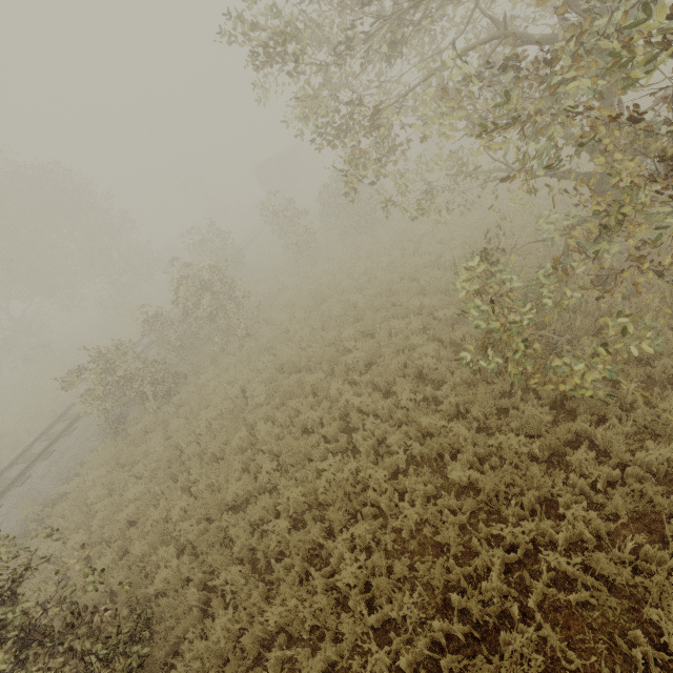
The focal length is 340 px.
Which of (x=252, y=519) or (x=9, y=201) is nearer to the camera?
(x=252, y=519)

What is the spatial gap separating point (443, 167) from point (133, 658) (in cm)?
1167

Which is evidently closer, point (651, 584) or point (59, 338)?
point (651, 584)

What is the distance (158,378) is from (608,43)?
13.6 meters

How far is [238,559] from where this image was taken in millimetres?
6914

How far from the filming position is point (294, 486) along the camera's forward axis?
758 cm

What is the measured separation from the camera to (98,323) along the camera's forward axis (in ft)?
95.5

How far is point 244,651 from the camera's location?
5.57 metres

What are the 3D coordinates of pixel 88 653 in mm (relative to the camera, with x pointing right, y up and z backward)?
(-3361, -4302, -4566)

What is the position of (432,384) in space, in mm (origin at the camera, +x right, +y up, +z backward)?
(2462, -1224, -8609)

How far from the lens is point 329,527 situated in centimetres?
668

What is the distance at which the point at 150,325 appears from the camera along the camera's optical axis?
1479cm

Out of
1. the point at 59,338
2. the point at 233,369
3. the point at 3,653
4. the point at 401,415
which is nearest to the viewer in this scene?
the point at 3,653

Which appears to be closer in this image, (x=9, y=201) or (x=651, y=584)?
(x=651, y=584)

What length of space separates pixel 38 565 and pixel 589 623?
7238 millimetres

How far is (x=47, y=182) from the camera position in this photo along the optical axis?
24984mm

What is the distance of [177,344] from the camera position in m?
14.6

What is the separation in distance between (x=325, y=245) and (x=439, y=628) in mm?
19186

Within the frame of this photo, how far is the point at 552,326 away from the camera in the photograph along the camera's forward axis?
791 centimetres

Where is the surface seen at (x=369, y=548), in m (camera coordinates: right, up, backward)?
(0.60, -3.82, -6.06)

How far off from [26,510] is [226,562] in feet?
26.9

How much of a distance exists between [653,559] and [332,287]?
39.4 ft

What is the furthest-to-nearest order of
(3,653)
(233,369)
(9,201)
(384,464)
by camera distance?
(9,201), (233,369), (384,464), (3,653)
